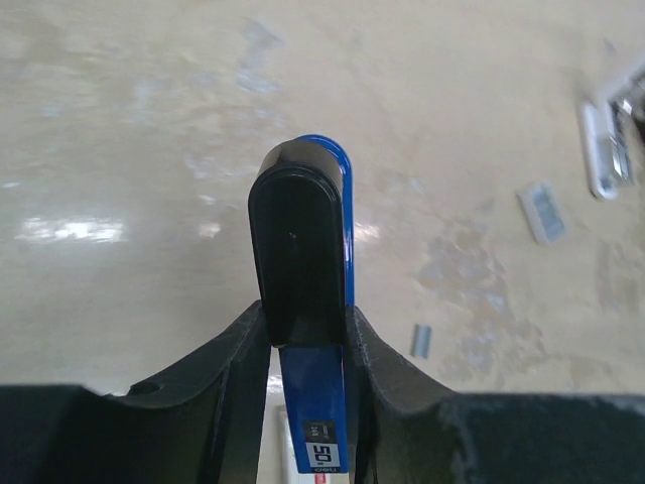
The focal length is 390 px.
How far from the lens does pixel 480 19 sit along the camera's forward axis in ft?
1.252

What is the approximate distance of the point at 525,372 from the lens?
0.372 metres

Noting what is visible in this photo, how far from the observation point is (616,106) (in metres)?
0.397

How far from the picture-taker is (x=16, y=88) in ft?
0.780

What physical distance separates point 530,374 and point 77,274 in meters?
0.390

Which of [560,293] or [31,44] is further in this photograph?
[560,293]

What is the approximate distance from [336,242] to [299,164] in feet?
0.082

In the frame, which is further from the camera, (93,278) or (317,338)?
(93,278)

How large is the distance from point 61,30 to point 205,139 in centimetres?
10.8

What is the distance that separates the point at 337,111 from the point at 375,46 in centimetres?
7.3

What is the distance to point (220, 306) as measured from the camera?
27.3 cm

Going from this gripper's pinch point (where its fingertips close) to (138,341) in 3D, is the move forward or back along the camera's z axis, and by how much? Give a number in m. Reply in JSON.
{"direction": "forward", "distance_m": 0.105}

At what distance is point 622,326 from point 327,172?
0.465 meters

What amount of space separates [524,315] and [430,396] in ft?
1.171

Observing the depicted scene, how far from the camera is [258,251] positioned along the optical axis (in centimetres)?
12.0

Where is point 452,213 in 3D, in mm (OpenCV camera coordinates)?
(110, -29, 352)

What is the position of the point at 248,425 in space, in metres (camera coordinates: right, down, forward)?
(-0.018, 0.041, 0.089)

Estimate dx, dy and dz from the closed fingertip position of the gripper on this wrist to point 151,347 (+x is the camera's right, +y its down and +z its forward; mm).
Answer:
(-108, 42, 107)

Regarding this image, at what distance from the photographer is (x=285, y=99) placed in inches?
11.88

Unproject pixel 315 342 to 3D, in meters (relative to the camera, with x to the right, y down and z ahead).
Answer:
(-0.004, 0.033, 0.135)

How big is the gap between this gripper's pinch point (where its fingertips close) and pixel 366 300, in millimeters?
173

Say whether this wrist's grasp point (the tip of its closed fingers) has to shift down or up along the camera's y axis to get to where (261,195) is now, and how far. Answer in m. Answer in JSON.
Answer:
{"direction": "up", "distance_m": 0.039}

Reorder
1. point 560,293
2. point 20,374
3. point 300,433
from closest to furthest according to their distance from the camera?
point 300,433 → point 20,374 → point 560,293

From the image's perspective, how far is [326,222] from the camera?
11.4 cm

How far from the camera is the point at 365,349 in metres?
0.096

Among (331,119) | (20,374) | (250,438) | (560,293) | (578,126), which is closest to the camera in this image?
(250,438)
